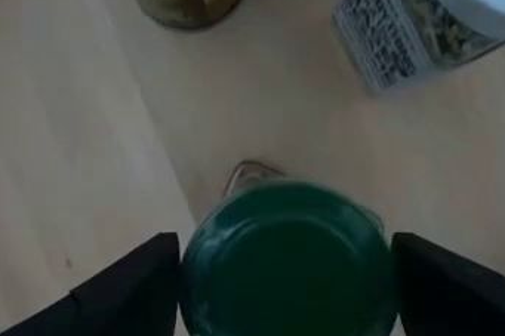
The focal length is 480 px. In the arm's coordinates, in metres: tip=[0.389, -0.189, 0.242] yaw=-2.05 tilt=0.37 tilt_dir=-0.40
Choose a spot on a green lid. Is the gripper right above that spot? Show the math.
Green lid: pixel (288, 274)
Going straight down, the gripper lands at: (285, 247)
Gap right in the picture: about -0.001 m
Gap up in the picture: about -0.002 m
Picture right, in the arm's axes = (cos(yaw), sin(yaw)) = (cos(-2.05), sin(-2.05)) = (-0.461, -0.887)
Picture up, in the arm's axes = (-sin(yaw), cos(yaw)) = (0.887, -0.461)
Move = gap right * picture right + gap up * picture up = -0.001 * (-0.461, -0.887) + (-0.002) * (0.887, -0.461) = (-0.001, 0.002) m
New position = tip + move = (0.389, -0.189) + (-0.001, 0.002) = (0.388, -0.187) m
Distance to move = sqrt((-0.001)^2 + 0.002^2) = 0.002 m
Lined up (within 0.02 m)? 0.002 < 0.02, so yes
